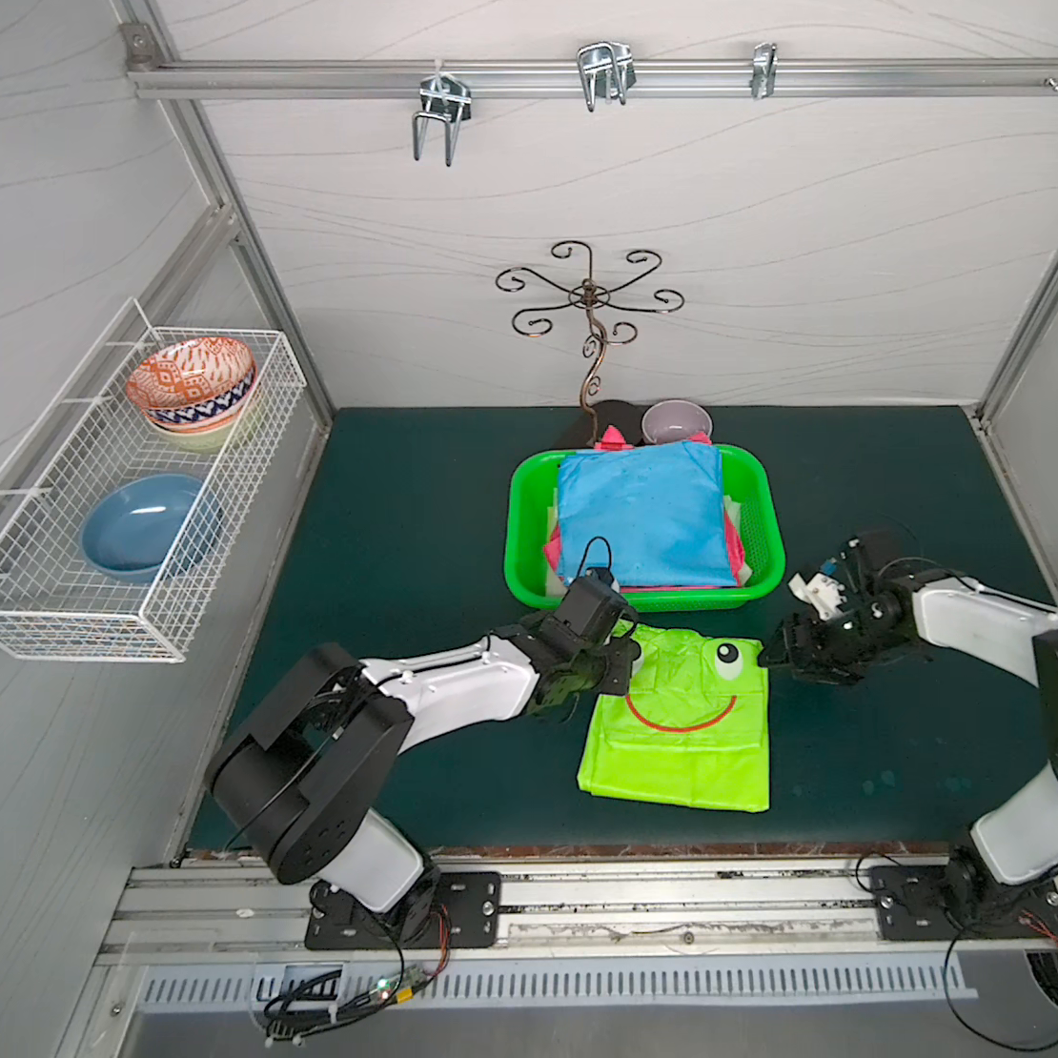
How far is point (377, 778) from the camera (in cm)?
46.4
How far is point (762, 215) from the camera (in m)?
0.98
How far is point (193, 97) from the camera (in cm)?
84.5
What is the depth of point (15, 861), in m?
0.64
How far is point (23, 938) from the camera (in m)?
0.64
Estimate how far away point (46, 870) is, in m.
0.66
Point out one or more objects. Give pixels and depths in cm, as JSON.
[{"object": "lilac ceramic bowl", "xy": [662, 421], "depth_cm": 115.3}, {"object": "aluminium base rail", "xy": [548, 902], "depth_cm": 76.7}, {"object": "blue ceramic bowl", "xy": [129, 530], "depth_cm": 66.8}, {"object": "dark metal hook stand", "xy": [591, 297], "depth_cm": 93.3}, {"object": "metal double hook", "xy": [449, 99], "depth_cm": 79.7}, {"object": "orange patterned bowl", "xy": [192, 384], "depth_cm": 75.0}]
